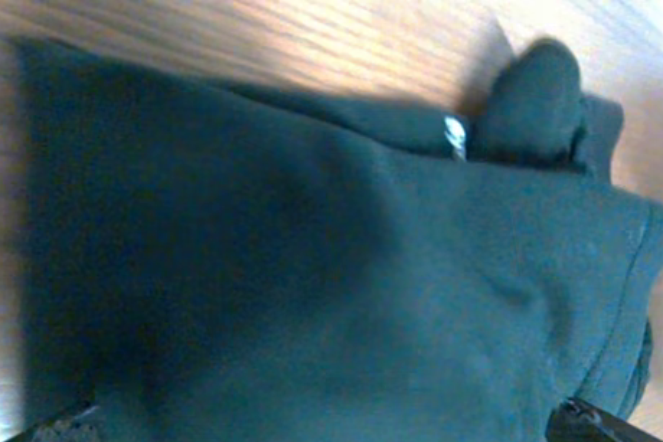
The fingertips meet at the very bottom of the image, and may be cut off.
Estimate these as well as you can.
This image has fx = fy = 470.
fingertip-to-fabric seen at x=327, y=303 distance (cm): 8
